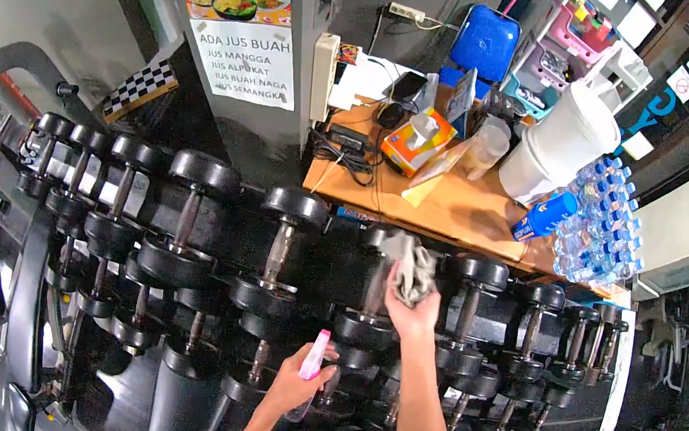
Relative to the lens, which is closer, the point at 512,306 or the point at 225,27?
the point at 225,27

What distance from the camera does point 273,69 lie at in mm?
516

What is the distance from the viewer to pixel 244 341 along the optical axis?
78.6cm

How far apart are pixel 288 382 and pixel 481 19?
181.7 centimetres

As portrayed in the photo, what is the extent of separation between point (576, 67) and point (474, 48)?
25.95 inches

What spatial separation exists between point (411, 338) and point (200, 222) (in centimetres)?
50.7

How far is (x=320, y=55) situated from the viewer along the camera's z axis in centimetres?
56.2

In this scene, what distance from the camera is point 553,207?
622 mm

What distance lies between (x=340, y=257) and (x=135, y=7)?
3.333ft

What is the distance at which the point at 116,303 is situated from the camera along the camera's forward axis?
801 mm

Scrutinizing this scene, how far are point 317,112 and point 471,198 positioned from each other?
1.601 ft

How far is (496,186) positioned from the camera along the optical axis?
83.3cm

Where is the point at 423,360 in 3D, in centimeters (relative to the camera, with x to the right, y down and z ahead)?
(12.0, 21.6, 40.0)

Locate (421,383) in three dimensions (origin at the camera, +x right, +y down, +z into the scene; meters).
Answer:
(0.117, 0.248, 0.384)

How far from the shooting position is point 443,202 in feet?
2.600

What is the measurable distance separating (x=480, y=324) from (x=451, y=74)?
4.919 feet

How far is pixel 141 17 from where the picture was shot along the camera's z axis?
0.637m

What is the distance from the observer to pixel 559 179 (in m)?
0.682

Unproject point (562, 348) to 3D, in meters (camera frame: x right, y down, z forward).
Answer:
(0.629, 0.367, 0.624)
